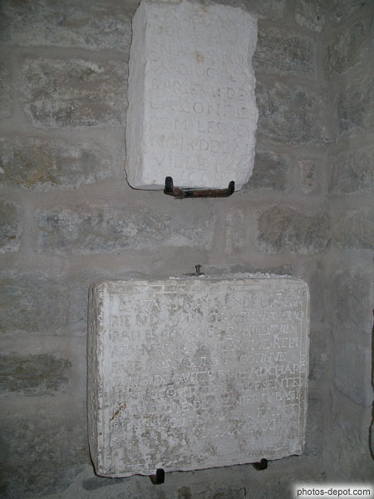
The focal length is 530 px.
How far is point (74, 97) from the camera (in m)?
1.717
